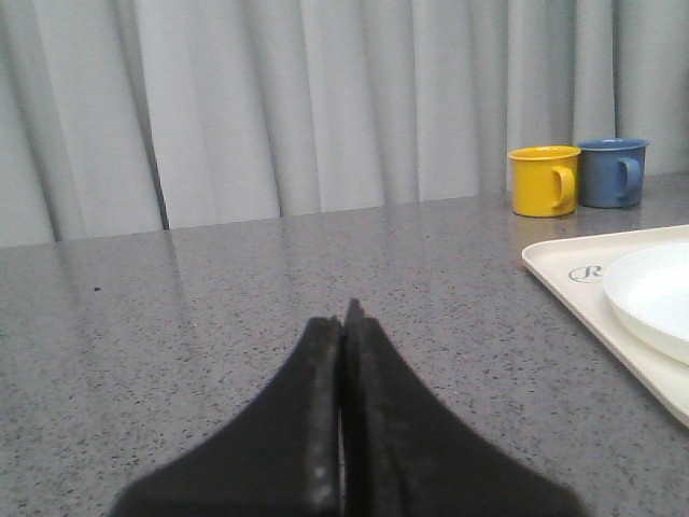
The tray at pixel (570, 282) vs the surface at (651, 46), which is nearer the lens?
the tray at pixel (570, 282)
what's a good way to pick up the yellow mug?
grip it by its handle
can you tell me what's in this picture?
a dark gripper points out over a speckled gray surface, with a yellow mug, a blue mug and a white dish on a cream tray off to the right, and a pale curtain behind.
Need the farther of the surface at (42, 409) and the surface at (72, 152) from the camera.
the surface at (72, 152)
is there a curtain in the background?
yes, a pale one
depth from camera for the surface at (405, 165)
about 724 millimetres
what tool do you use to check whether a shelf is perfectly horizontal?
a spirit level
